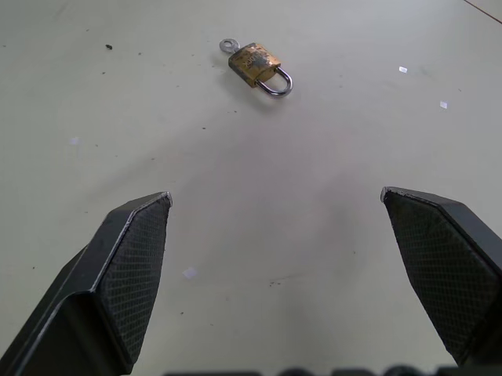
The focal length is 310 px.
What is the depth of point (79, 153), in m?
0.146
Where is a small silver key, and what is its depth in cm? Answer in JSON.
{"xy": [228, 45], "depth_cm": 17.9}
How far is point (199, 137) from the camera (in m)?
0.153
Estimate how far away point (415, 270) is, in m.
0.083
